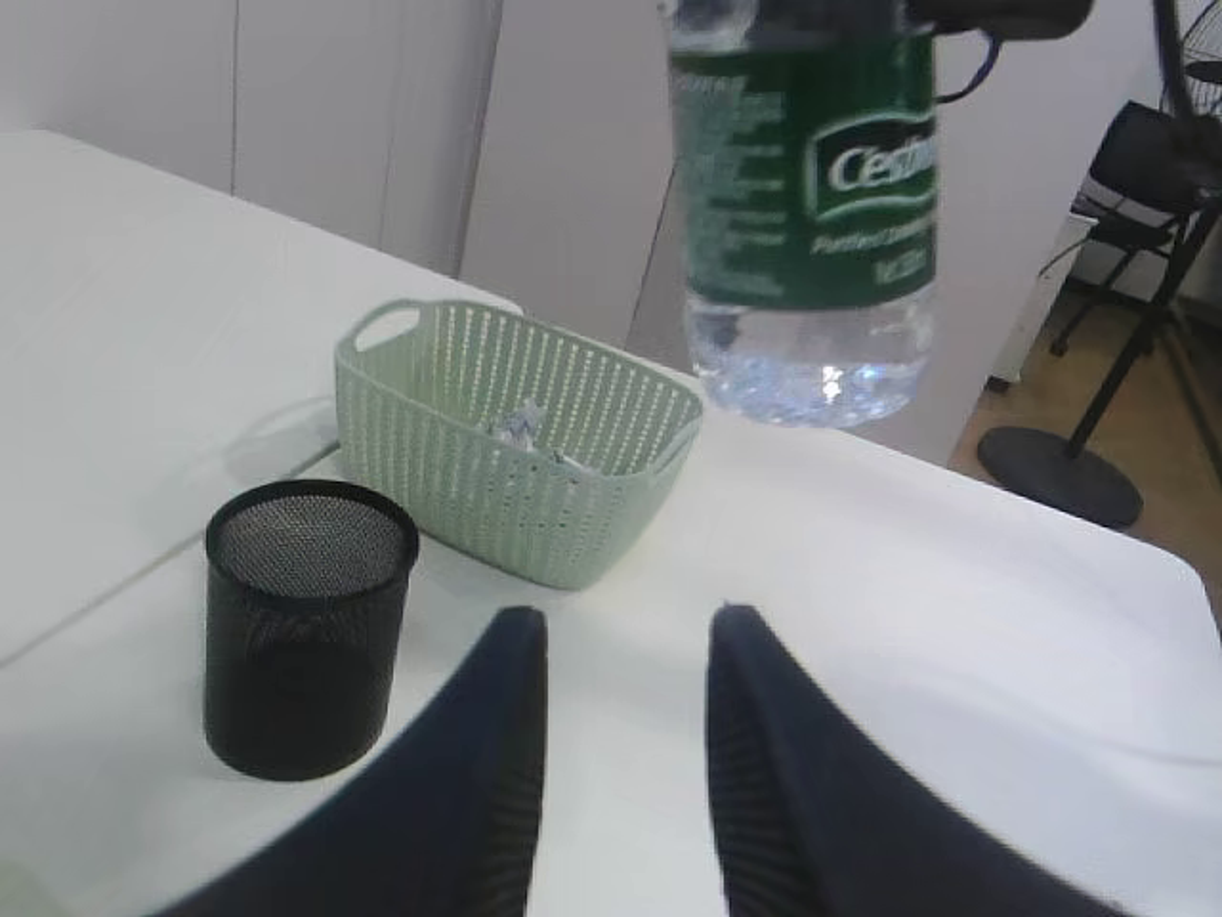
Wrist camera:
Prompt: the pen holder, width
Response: ~7.9 centimetres.

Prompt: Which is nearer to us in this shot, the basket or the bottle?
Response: The bottle.

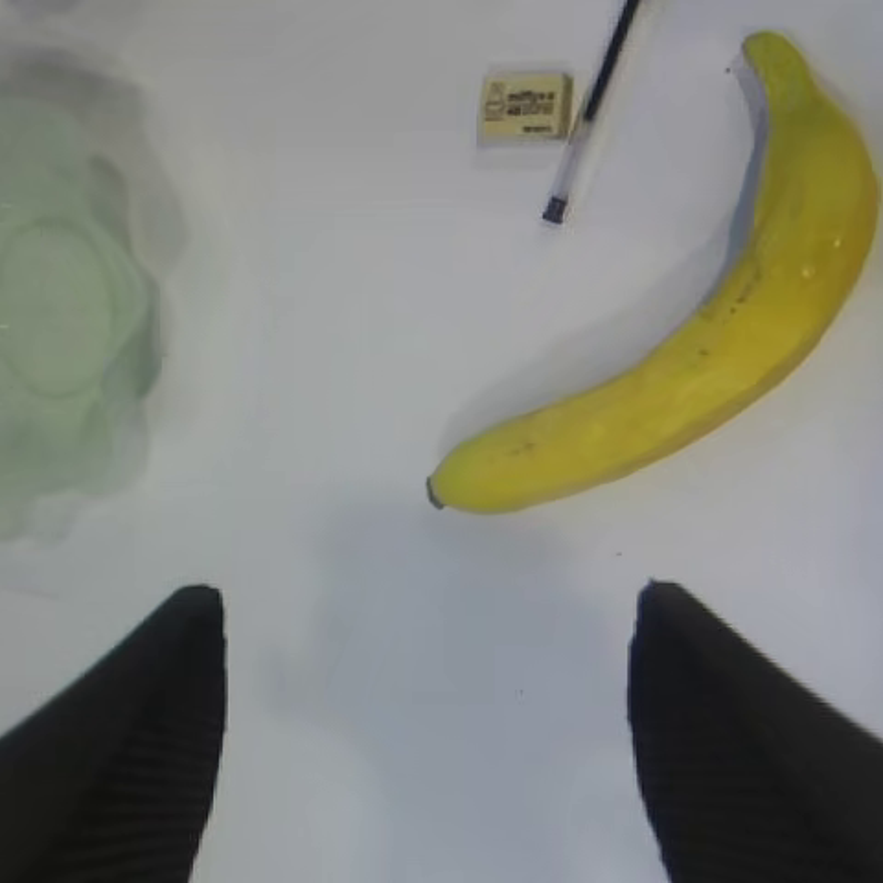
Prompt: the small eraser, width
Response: ~3.4 centimetres.

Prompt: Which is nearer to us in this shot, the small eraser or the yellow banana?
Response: The yellow banana.

